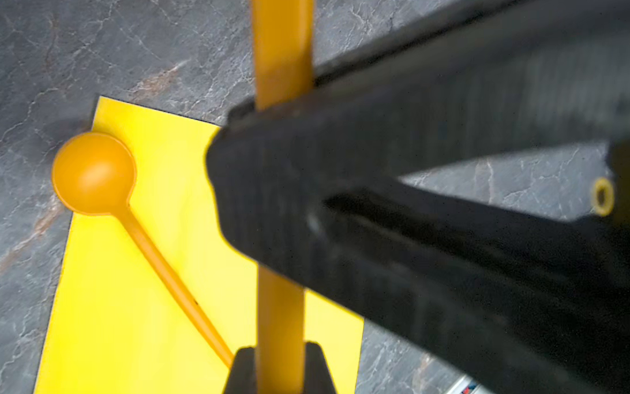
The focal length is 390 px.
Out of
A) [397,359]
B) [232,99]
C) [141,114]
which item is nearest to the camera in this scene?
[141,114]

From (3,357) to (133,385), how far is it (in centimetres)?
6.9

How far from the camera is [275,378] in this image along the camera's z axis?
0.070 m

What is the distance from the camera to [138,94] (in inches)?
8.42

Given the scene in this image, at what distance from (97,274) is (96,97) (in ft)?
0.305

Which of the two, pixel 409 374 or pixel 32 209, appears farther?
pixel 409 374

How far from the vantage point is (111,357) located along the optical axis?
0.724ft

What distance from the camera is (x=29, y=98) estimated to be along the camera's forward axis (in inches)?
7.41

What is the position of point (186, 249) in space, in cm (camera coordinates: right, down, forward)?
(-7.9, 2.9, 23.4)

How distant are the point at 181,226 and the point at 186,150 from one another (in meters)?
0.043

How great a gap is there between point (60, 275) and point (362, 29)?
0.245 meters

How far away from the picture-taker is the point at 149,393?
23.3 cm

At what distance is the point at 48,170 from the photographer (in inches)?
7.73

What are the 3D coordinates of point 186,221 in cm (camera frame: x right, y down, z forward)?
(-7.9, 1.3, 23.3)

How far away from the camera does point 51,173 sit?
0.197 metres

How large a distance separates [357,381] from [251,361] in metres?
0.236

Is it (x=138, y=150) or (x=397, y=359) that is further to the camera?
(x=397, y=359)

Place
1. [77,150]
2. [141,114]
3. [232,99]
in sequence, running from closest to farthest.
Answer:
[77,150] < [141,114] < [232,99]

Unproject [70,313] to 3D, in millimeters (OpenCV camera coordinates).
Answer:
(-135, 60, 208)

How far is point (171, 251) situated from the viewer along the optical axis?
230mm

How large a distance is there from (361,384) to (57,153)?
9.88 inches

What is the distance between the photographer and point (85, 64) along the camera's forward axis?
199 millimetres

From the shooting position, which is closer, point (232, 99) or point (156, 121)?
point (156, 121)
